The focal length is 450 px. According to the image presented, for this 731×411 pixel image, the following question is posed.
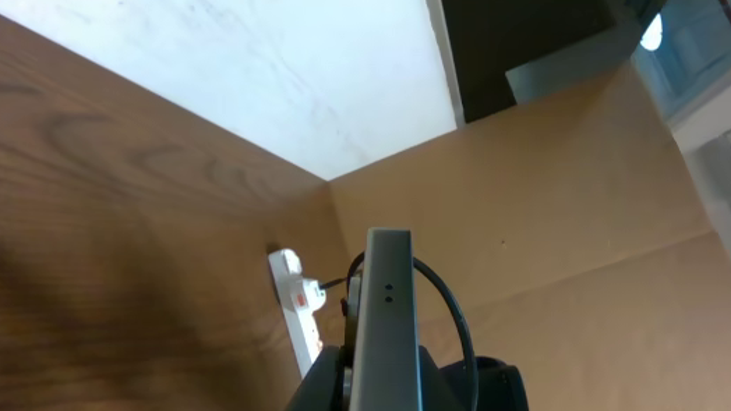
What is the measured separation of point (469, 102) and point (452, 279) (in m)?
0.404

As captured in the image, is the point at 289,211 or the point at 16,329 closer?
the point at 16,329

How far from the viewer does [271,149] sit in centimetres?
87.8

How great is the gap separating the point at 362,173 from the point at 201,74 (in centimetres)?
61.2

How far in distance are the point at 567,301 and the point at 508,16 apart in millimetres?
595

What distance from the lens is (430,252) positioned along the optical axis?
1.066 meters

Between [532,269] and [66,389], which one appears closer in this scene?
[66,389]

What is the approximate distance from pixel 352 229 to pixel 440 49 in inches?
21.66

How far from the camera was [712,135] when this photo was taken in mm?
2598

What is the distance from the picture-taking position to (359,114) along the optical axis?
2.772 ft

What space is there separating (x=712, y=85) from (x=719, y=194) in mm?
1476

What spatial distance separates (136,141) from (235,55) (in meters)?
0.156

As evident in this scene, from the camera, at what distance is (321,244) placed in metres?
0.993

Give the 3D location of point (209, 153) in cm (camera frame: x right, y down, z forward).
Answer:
(-22.6, -7.5, 66.6)

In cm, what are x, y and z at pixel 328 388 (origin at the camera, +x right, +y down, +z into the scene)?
(-0.6, 3.0, 7.3)

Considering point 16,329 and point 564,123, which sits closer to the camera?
point 16,329

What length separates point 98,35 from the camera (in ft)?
1.513

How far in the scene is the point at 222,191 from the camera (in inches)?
26.16

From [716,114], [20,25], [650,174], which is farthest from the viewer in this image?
[716,114]

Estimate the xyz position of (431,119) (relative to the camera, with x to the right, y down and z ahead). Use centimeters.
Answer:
(14.4, -18.8, 98.4)

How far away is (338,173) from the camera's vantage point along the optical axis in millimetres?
1147

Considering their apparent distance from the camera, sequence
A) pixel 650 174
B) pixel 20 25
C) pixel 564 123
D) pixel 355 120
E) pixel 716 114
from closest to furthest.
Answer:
1. pixel 20 25
2. pixel 355 120
3. pixel 650 174
4. pixel 564 123
5. pixel 716 114

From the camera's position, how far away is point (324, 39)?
1.924ft
